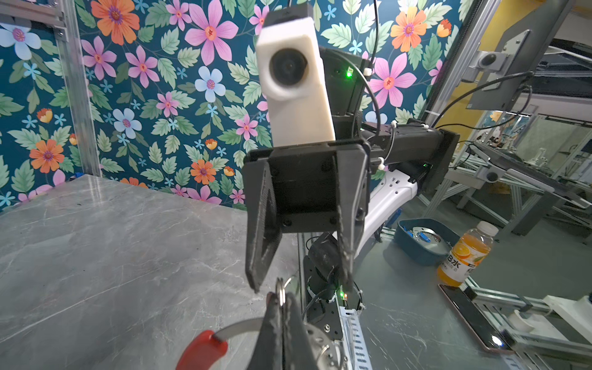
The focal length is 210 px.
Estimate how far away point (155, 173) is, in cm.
72.5
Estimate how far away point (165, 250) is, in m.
0.494
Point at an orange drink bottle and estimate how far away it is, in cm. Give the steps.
Position in the image: (466, 256)
Opposite edges: (441, 283), (492, 225)
Size in the image = sqrt((492 - 441)^2 + (283 - 225)^2) = 77 px
Real size ≈ 20.6 cm
Distance from the camera = focal length * real size / size in the image = 210 * 20.6 / 77 = 56.2 cm
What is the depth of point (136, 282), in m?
0.415
